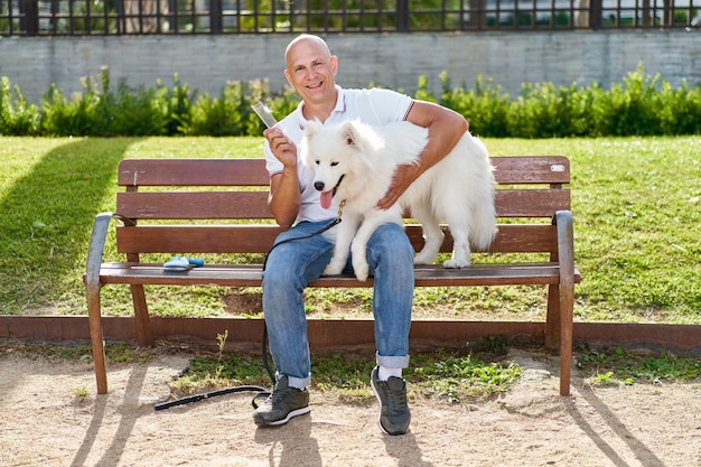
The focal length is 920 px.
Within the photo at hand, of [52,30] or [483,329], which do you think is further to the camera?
[52,30]

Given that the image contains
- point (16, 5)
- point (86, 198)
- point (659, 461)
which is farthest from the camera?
point (16, 5)

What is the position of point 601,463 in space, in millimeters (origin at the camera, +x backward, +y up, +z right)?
(-3430, -857, 938)

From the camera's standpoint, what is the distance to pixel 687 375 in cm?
440

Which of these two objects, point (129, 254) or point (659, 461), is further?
point (129, 254)

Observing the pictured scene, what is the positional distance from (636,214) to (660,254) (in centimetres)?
66

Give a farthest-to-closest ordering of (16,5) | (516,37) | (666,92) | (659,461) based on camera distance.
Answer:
1. (16,5)
2. (516,37)
3. (666,92)
4. (659,461)

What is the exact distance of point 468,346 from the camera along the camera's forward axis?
4.88 metres

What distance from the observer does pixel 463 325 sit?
4871 millimetres

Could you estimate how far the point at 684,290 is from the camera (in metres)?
5.28

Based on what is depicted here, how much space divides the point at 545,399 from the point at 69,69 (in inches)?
419

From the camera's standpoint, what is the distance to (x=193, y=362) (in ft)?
15.3

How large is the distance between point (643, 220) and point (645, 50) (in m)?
7.05

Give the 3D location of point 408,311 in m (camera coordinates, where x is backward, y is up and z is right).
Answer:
(-3.83, -0.33, 0.24)

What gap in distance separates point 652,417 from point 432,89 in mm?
9165

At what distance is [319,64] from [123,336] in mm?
1906

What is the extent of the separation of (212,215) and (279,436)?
4.92 feet

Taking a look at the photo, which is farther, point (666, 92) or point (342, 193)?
point (666, 92)

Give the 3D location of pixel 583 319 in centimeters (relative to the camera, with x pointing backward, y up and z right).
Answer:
(-507, -48, 129)

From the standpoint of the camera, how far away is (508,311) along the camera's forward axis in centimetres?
528

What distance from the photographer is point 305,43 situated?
4223mm

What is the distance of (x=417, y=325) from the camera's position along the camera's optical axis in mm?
4891

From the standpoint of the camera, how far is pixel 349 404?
13.5 feet
